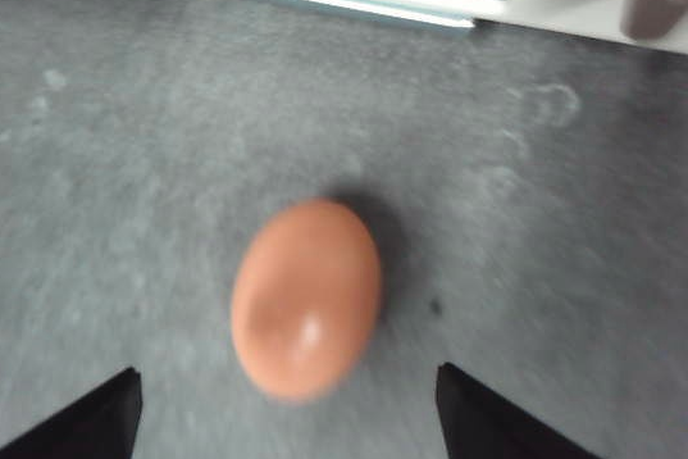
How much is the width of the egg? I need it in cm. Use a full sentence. The span of the egg from edge to edge is 4.4 cm.
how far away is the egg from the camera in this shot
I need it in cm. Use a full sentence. The image puts the egg at a depth of 16.2 cm.
